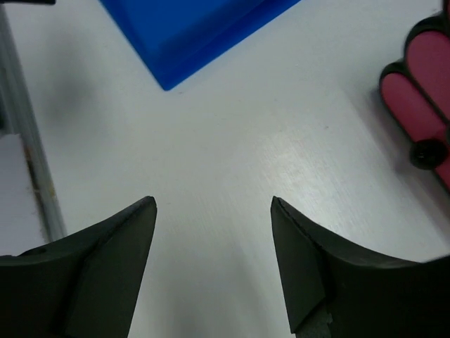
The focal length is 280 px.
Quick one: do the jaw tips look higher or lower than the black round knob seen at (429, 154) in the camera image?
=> lower
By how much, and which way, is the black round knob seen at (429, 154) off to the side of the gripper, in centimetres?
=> 20.0 right
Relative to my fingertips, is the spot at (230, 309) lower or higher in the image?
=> lower
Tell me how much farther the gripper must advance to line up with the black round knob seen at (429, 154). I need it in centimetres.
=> 9.7
